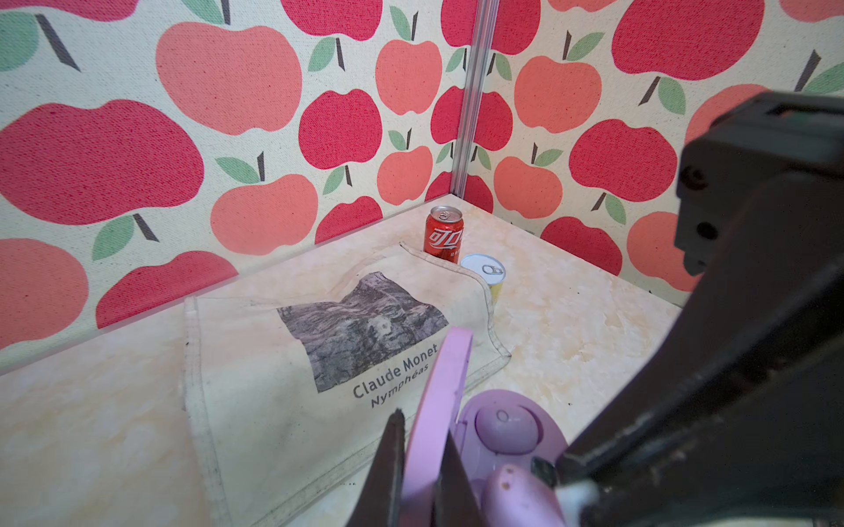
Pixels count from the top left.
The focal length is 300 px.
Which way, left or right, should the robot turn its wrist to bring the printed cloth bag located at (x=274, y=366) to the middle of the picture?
left
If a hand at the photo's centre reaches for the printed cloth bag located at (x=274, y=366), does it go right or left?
left
